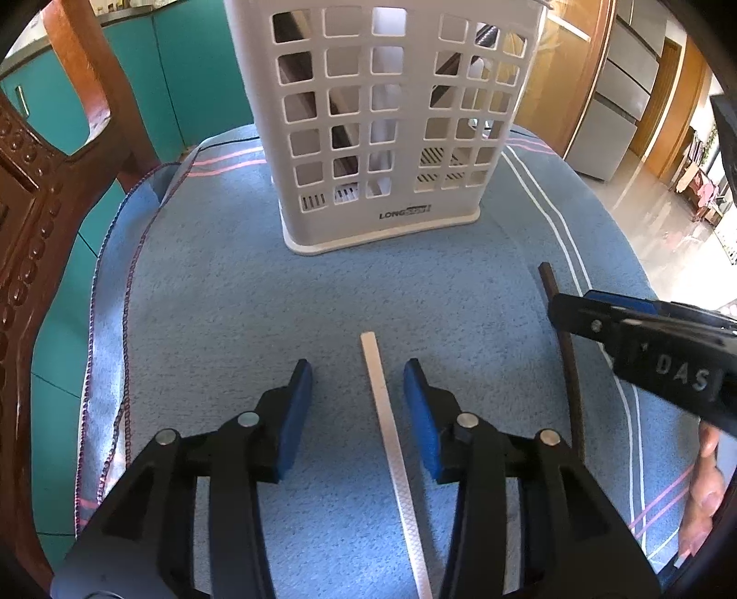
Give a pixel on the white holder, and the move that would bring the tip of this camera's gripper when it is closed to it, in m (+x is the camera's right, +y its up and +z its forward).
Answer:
(392, 115), offset (0.016, 0.111, -0.030)

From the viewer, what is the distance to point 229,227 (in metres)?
0.165

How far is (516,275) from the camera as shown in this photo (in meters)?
0.149

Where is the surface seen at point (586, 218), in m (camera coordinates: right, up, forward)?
(0.190, 0.064, 0.169)

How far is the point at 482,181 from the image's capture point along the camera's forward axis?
148mm

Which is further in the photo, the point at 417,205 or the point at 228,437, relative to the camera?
the point at 417,205

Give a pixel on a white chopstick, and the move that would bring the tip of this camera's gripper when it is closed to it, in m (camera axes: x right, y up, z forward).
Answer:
(392, 442), offset (0.015, -0.026, -0.025)

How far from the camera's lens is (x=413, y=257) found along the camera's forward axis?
6.20 inches

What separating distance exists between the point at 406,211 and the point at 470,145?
5.3cm

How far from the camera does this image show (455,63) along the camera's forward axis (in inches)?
3.27

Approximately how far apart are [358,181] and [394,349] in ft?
0.270

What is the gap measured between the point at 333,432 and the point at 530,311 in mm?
121

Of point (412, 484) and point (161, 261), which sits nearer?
point (412, 484)

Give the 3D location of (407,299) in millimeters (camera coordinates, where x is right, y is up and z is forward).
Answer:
(27, -2, 143)

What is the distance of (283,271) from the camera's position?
15.2 centimetres

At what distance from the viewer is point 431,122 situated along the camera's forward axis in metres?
0.108

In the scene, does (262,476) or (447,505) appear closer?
(262,476)

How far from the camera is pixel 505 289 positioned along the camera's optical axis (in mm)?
145

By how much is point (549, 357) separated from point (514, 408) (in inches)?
1.46

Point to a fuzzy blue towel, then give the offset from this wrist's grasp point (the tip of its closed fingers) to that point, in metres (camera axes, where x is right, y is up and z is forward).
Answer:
(230, 286), offset (-0.068, 0.040, 0.013)
